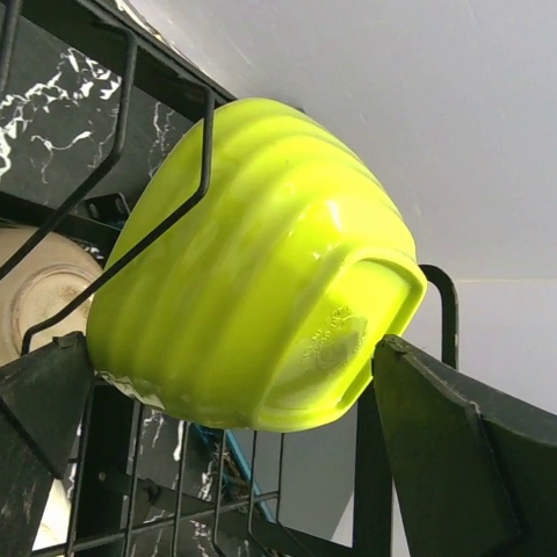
**Sideways adjustment for the lime green bowl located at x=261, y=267 (cm)? Just the number. Count right as positive.**
+1

**How far away from the viewer does the lime green bowl sit (cm)? Just the number.**
11

